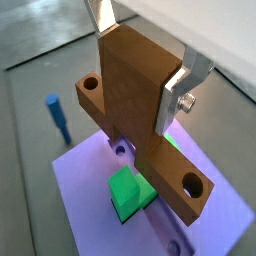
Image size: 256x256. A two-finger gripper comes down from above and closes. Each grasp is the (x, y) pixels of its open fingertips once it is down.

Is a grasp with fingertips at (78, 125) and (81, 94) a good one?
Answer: No

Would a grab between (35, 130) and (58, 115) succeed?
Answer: No

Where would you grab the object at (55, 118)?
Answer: [[46, 120], [68, 107]]

